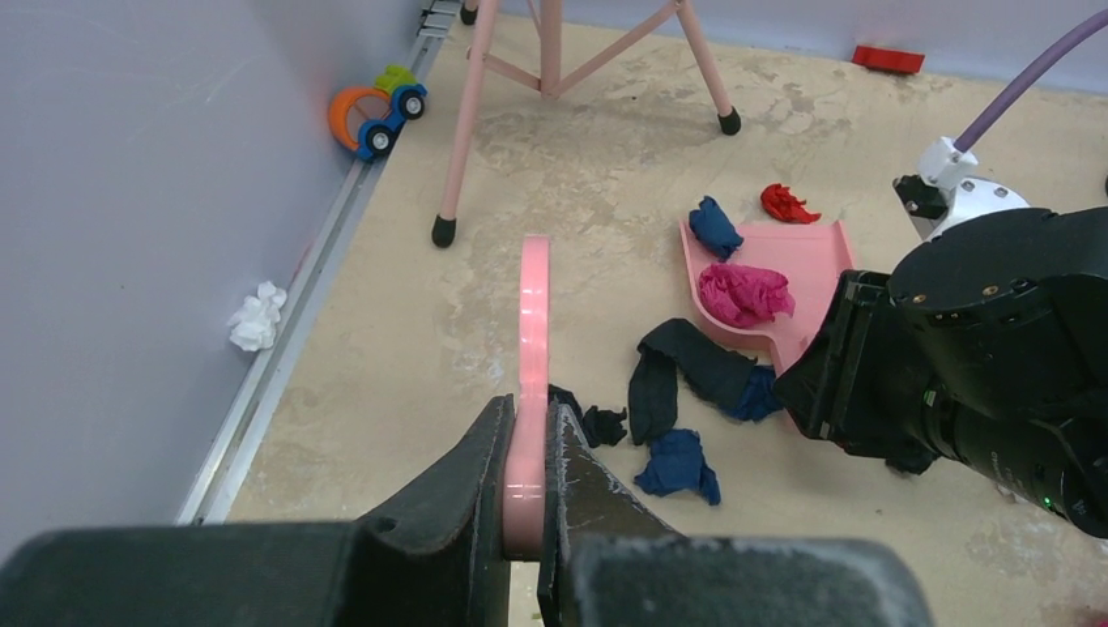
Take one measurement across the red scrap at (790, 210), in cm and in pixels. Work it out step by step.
Actual size ≈ 5.0 cm
Opposite edges: (764, 188), (806, 224)
Size in pixels = √((806 − 764)² + (224 − 188)²) = 55 px
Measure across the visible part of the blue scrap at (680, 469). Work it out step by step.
Actual size ≈ 4.3 cm
Opposite edges: (677, 491), (687, 429)
Size in pixels = √((687 − 677)² + (491 − 429)²) = 63 px
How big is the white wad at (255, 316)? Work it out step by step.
Actual size ≈ 6.1 cm
Opposite edges: (245, 351), (265, 282)
Size in pixels = √((265 − 245)² + (351 − 282)²) = 72 px
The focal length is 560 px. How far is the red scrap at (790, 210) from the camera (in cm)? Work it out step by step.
Depth = focal length × actual size ÷ size in pixels = 560 × 5.0 ÷ 55 = 50.9 cm
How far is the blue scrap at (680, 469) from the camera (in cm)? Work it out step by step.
Depth = focal length × actual size ÷ size in pixels = 560 × 4.3 ÷ 63 = 38.2 cm
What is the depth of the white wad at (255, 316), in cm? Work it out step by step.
Depth = focal length × actual size ÷ size in pixels = 560 × 6.1 ÷ 72 = 47.4 cm
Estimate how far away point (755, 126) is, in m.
0.576
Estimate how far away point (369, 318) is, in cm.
45.5
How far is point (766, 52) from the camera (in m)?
0.634
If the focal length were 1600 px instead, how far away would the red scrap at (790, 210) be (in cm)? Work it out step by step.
Depth = focal length × actual size ÷ size in pixels = 1600 × 5.0 ÷ 55 = 145.5 cm
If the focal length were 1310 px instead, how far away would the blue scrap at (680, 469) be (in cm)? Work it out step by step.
Depth = focal length × actual size ÷ size in pixels = 1310 × 4.3 ÷ 63 = 89.4 cm
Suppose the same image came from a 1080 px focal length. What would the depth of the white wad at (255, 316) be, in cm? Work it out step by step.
Depth = focal length × actual size ÷ size in pixels = 1080 × 6.1 ÷ 72 = 91.5 cm
